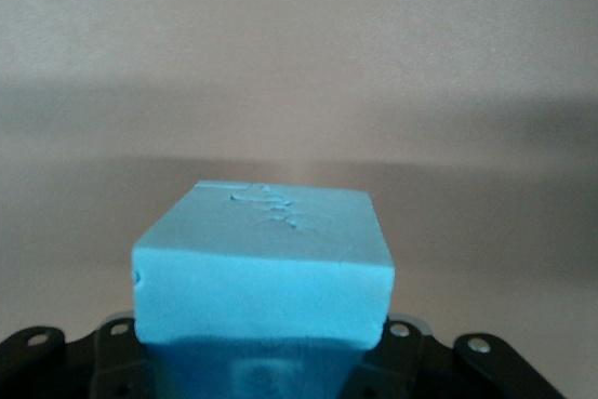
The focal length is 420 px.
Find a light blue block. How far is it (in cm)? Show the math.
Location: (247, 261)
Edge pixels: (133, 262), (392, 266)
Size in pixels = sqrt((392 - 133)^2 + (266 - 262)^2) = 259 px
Real size ≈ 6.2 cm
Depth = focal length * real size / size in pixels = 420 * 6.2 / 259 = 10.1 cm
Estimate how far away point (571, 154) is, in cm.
25.2
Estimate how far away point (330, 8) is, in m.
0.235
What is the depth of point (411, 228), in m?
0.259
